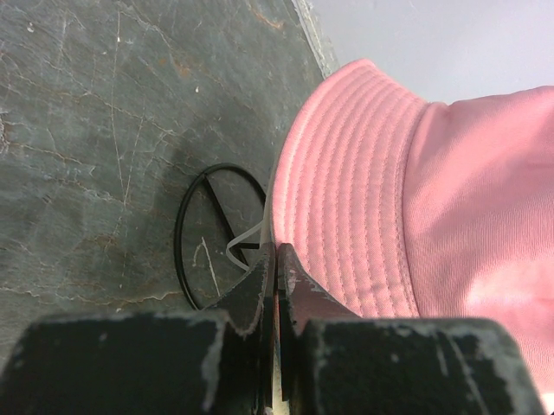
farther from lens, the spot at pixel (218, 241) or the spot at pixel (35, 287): spot at pixel (218, 241)
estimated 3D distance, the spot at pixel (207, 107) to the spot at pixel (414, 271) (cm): 21.7
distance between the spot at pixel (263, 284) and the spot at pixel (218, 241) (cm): 19.8
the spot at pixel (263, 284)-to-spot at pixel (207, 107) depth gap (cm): 19.2
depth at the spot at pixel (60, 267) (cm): 17.5
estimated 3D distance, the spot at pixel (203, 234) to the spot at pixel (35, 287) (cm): 12.6
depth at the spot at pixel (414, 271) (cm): 15.3
